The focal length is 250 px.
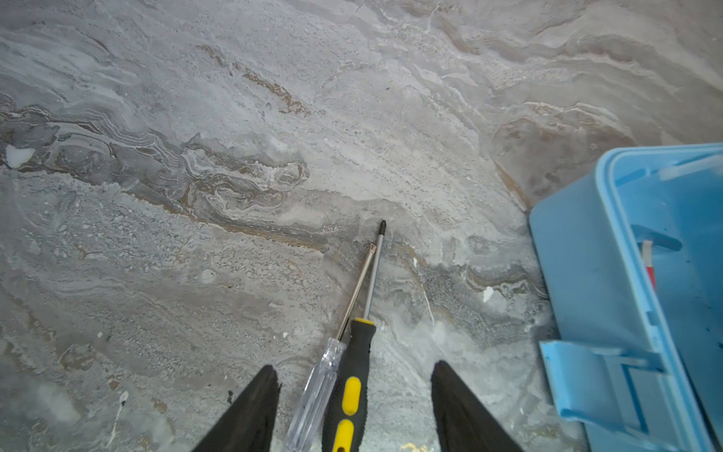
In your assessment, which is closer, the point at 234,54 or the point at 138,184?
the point at 138,184

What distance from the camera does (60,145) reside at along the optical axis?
20.5 cm

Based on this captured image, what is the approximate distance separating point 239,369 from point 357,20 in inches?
12.44

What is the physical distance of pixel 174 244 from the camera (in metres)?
0.193

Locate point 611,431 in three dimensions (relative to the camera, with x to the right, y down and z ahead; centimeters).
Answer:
(15.2, 10.9, 14.9)

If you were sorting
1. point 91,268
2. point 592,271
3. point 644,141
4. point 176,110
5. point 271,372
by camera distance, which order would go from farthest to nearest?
point 644,141 > point 176,110 > point 91,268 > point 592,271 > point 271,372

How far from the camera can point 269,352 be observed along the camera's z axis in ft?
0.592

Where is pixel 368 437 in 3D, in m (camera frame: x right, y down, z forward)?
(0.010, 0.130, 0.173)

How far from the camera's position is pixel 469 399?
7.3cm

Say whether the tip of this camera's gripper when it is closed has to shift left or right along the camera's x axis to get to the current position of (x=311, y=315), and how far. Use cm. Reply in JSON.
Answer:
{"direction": "left", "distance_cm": 3.1}

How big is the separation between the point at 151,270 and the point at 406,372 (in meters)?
0.201

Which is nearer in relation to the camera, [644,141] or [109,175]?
[109,175]

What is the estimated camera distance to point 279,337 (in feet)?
0.601

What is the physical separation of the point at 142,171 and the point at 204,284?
10.4cm

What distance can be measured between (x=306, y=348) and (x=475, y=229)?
0.162 metres

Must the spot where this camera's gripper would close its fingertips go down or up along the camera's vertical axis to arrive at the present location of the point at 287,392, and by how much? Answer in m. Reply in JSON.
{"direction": "down", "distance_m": 0.052}

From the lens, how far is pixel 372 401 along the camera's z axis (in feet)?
0.583

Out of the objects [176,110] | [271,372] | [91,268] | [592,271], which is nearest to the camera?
[271,372]

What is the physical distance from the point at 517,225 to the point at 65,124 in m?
0.389

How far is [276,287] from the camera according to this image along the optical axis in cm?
19.1

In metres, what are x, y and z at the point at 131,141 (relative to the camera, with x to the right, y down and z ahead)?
(-0.185, -0.072, 0.210)

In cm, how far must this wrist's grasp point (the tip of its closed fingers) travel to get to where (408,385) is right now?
10.9

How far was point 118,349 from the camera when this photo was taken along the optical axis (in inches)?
6.84

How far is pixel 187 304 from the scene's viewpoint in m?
0.184

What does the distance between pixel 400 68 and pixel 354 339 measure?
0.238 m

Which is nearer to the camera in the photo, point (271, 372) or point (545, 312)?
point (271, 372)

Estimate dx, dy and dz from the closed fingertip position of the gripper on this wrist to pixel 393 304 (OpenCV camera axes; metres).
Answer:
(0.031, 0.000, 0.101)
